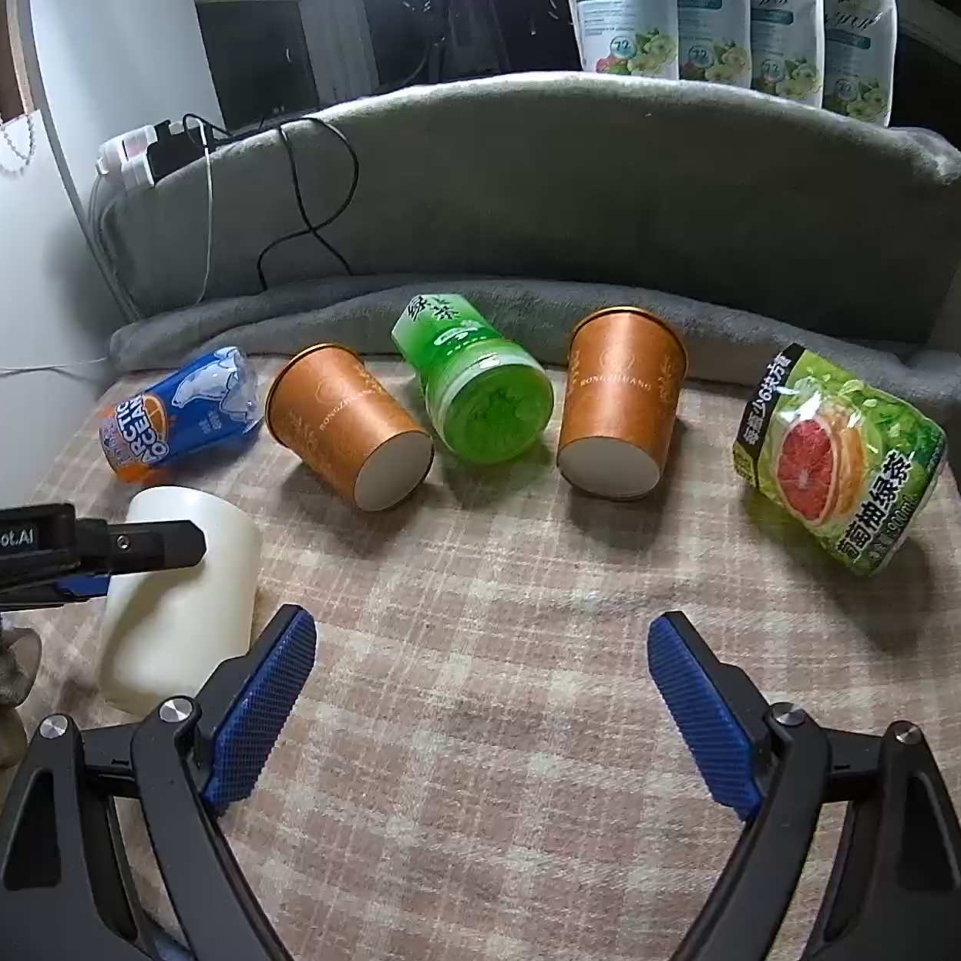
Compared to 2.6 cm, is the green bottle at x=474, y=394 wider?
yes
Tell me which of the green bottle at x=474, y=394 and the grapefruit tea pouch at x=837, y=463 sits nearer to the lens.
the grapefruit tea pouch
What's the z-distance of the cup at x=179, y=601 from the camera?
15.7 cm
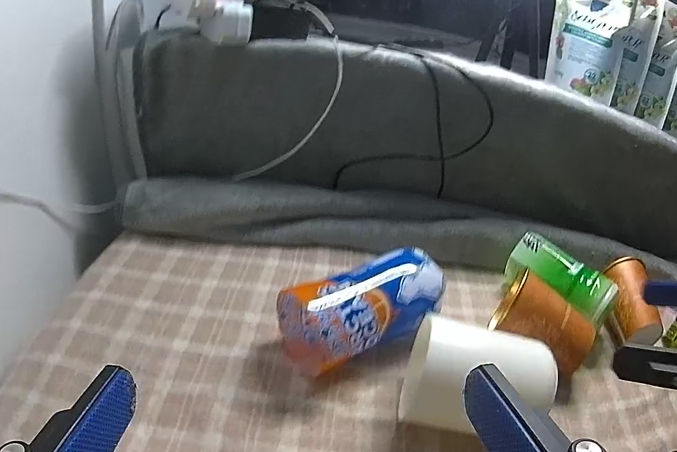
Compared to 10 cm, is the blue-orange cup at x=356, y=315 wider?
no
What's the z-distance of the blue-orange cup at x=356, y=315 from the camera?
25.4 cm
